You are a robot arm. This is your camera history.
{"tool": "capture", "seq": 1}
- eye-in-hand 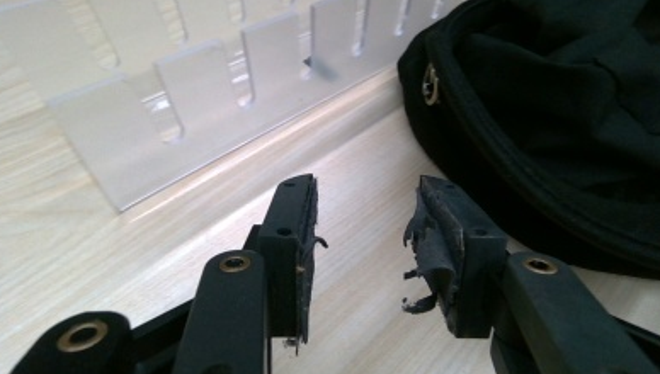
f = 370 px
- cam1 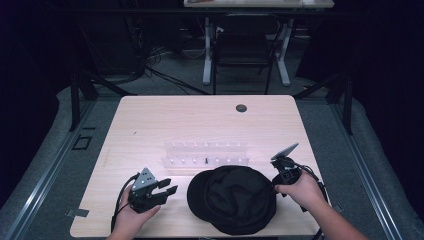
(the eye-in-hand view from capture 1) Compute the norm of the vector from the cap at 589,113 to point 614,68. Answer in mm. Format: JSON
{"answer_mm": 20}
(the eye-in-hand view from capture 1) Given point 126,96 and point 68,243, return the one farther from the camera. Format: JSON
{"answer": "point 68,243"}
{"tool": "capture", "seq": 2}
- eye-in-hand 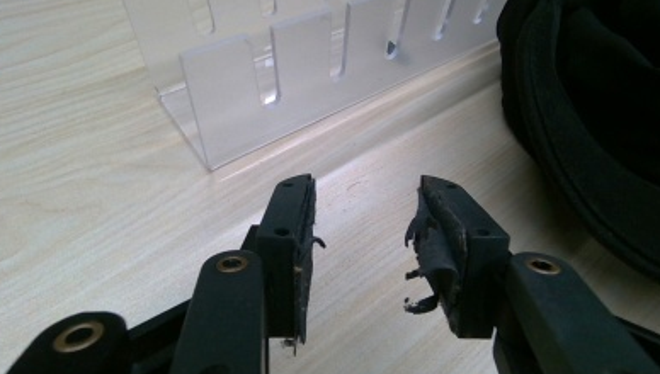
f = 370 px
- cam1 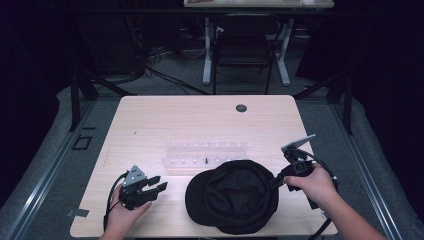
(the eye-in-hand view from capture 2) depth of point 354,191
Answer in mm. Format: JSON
{"answer_mm": 185}
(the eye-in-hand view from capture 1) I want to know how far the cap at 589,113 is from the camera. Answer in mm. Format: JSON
{"answer_mm": 155}
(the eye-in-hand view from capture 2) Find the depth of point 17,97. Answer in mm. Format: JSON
{"answer_mm": 201}
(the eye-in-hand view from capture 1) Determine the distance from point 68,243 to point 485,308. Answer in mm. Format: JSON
{"answer_mm": 172}
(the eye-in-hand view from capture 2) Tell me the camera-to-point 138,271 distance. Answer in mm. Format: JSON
{"answer_mm": 152}
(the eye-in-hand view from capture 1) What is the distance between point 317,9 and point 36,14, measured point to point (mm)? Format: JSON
{"answer_mm": 120}
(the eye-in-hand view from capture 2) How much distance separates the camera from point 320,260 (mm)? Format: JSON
{"answer_mm": 162}
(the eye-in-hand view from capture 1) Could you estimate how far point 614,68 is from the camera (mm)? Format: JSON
{"answer_mm": 152}
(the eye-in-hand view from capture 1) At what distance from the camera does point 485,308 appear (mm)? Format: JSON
{"answer_mm": 78}
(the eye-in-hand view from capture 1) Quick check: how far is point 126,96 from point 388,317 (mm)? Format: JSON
{"answer_mm": 137}
